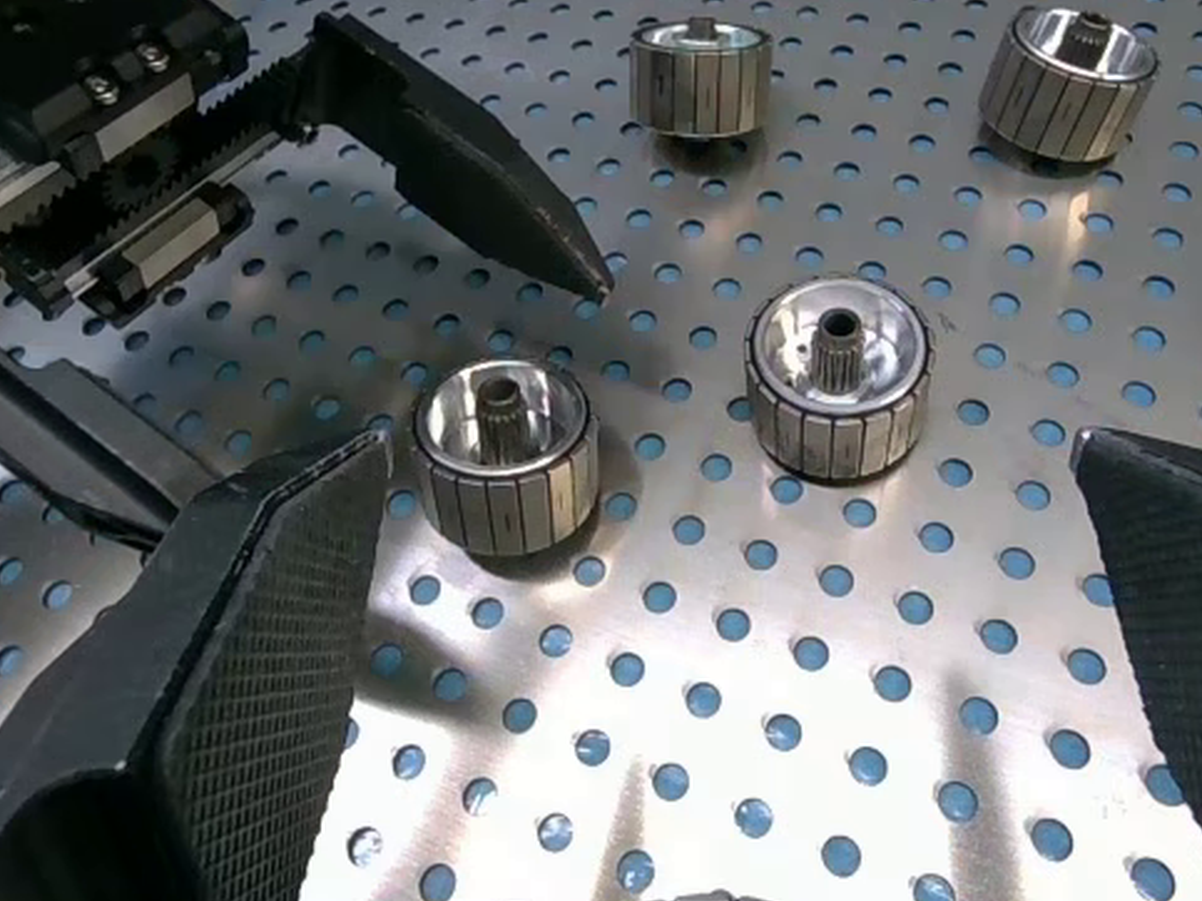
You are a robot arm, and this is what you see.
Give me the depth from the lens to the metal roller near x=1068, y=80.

~21.6 cm.

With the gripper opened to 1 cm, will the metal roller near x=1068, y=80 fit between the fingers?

No.

